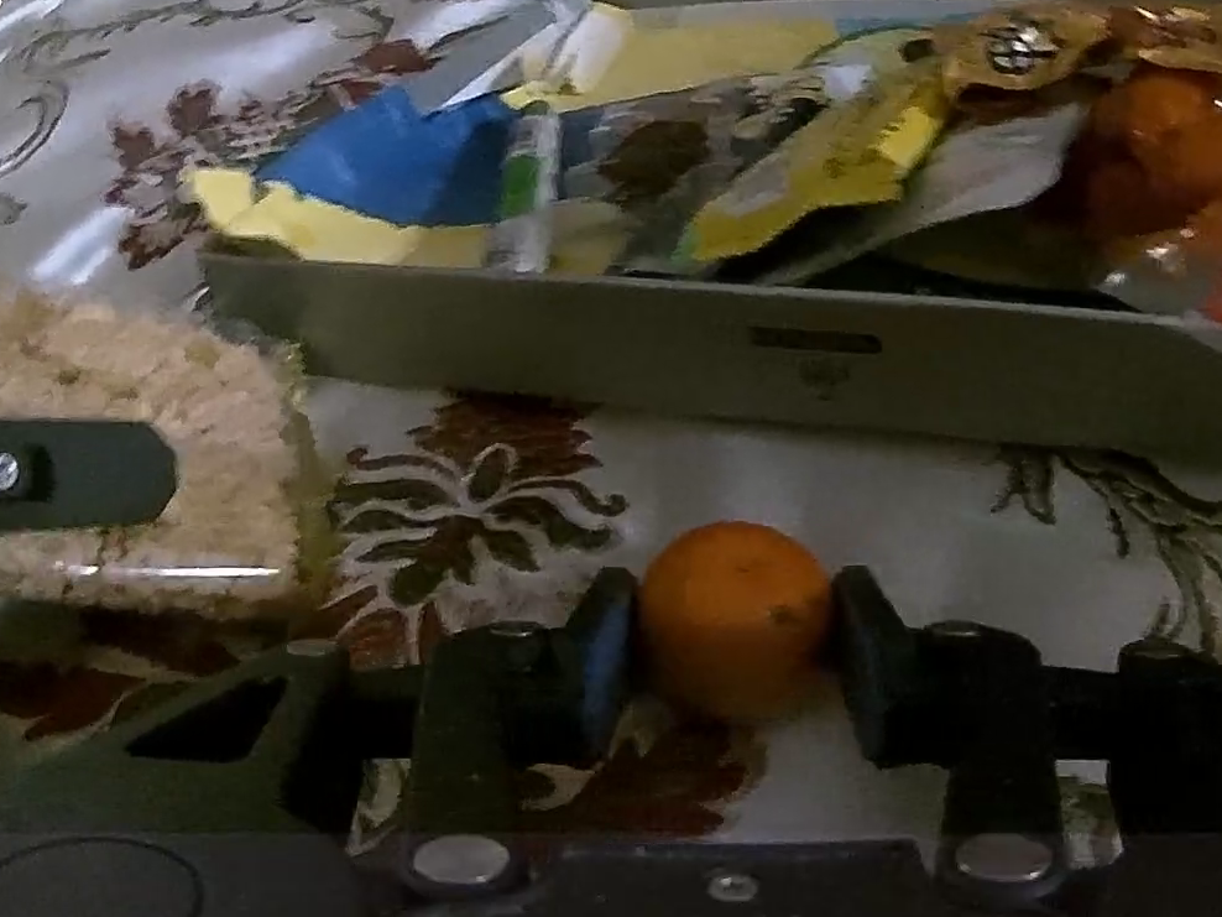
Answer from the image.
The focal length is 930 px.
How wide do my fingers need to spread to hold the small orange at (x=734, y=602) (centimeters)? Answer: 2.6 centimeters
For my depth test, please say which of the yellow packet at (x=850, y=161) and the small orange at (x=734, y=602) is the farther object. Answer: the yellow packet
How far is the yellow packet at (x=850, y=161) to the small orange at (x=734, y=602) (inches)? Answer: 4.1 inches
